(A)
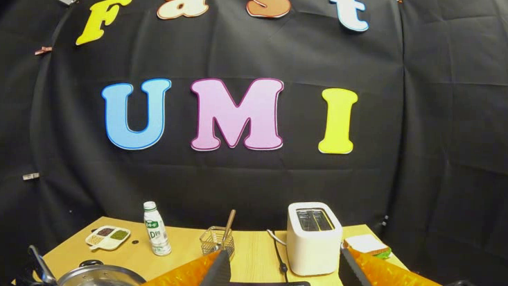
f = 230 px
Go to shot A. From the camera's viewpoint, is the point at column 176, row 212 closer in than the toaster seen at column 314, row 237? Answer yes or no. no
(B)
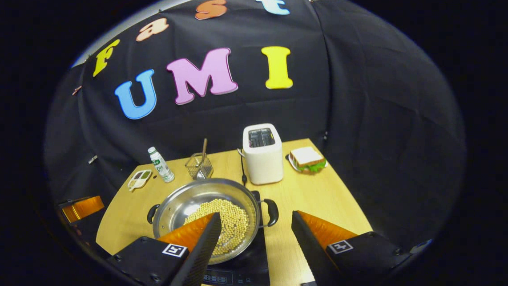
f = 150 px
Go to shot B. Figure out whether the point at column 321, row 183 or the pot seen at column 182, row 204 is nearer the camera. the pot seen at column 182, row 204
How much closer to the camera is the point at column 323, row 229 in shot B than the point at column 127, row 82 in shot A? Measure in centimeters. 73.8 cm
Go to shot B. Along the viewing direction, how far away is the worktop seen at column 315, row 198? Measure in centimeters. 39.3 cm
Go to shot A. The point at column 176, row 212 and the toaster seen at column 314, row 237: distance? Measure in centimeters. 67.0 cm
